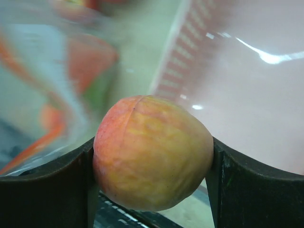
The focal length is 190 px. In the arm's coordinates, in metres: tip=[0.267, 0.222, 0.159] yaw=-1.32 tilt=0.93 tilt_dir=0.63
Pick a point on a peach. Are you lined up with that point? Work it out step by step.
Peach: at (152, 152)
Spot straight below the gripper: (198, 122)
Gap right in the image ≈ 0.026 m (measured in the arm's xy plane; from this camera angle, the point appears left of the landing spot)
Gap up in the image ≈ 0.001 m
Image right, in the arm's axes = (cos(yaw), sin(yaw)) = (cos(-1.32), sin(-1.32)) = (0.248, -0.969)
Image up, in the arm's axes = (-sin(yaw), cos(yaw)) = (0.969, 0.248)
Move = gap right × image right + gap up × image up = 0.026 × (0.248, -0.969) + 0.001 × (0.969, 0.248) = (0.007, -0.025) m
New position = tip + move = (0.267, 0.222) + (0.007, -0.025) = (0.274, 0.197) m
Length of the move = √(0.007² + (-0.025)²) = 0.026 m
Lined up (within 0.02 m)? 0.026 ≥ 0.02, so no
